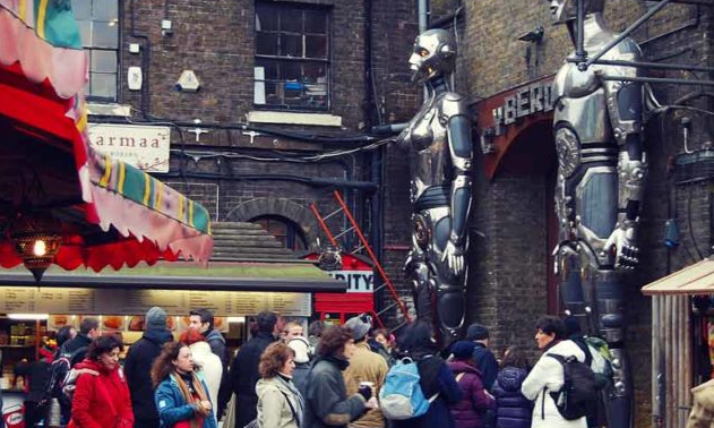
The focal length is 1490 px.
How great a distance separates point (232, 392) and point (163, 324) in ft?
4.11

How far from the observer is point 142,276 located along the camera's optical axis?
20.1 metres

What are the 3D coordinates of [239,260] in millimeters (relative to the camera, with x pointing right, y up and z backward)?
(-1637, -654, -20791)

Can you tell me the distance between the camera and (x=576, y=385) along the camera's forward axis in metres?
12.5

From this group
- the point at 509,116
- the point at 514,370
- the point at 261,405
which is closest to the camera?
the point at 261,405

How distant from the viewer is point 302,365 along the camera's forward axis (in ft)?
46.2

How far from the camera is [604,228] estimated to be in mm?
16762

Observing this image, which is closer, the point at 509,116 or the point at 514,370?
the point at 514,370

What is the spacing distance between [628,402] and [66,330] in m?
6.26

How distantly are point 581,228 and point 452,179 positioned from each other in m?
3.71

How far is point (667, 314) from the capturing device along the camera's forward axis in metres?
15.4

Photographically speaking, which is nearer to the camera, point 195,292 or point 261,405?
point 261,405

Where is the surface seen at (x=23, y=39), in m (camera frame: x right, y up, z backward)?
(-1.07, 0.56, -4.79)

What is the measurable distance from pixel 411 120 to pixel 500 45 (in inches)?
82.3

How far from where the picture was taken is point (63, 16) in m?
5.25

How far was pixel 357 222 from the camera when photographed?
23.0 metres

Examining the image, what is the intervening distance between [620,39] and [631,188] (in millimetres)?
2020

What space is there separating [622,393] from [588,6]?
14.4 feet

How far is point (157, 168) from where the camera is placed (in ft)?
72.2

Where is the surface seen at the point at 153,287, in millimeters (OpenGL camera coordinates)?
(-2772, -994, -20333)

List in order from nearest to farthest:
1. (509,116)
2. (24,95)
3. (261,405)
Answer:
(24,95) → (261,405) → (509,116)

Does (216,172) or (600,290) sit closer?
(600,290)

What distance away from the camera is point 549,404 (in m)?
12.6
